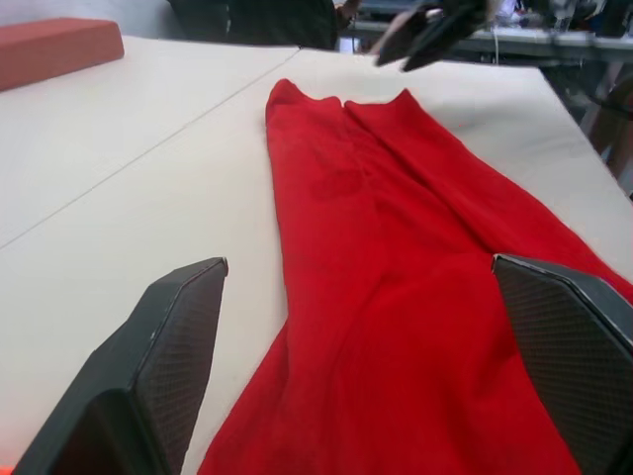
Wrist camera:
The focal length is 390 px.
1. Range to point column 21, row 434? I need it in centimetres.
approx. 14.7cm
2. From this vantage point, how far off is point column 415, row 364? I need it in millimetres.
approx. 166mm
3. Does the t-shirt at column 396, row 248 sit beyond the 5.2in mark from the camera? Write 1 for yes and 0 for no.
1
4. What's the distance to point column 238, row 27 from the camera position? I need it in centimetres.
approx. 90.4cm
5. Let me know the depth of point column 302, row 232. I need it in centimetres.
approx. 24.3cm
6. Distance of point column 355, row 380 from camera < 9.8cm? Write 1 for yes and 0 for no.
0
